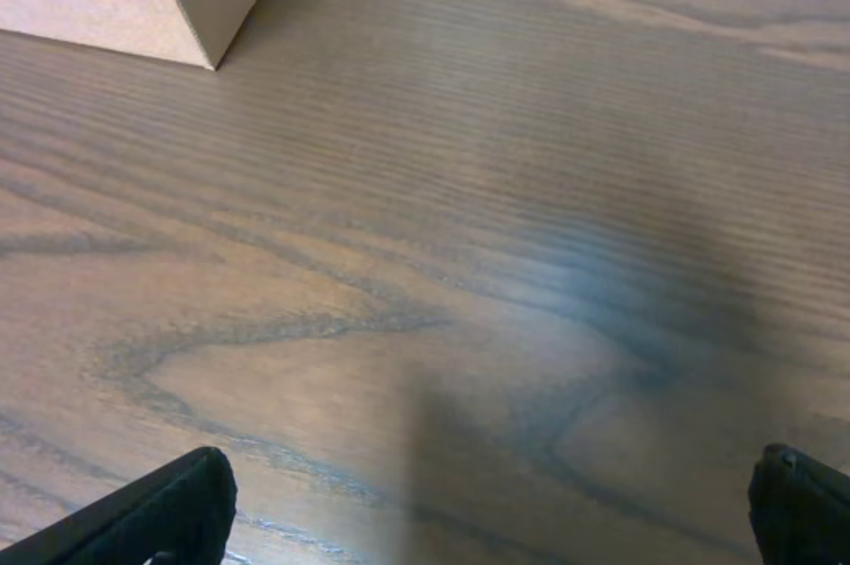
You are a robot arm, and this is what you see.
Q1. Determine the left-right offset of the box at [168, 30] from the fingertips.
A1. 13.4 centimetres to the left.

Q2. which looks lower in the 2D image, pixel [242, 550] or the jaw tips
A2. Pixel [242, 550].

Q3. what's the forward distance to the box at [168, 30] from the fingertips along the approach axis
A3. About 17.4 centimetres.

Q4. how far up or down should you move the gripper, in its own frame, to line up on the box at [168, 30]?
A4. 8.0 centimetres up.

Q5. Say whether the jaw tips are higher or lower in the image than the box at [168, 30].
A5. Lower.

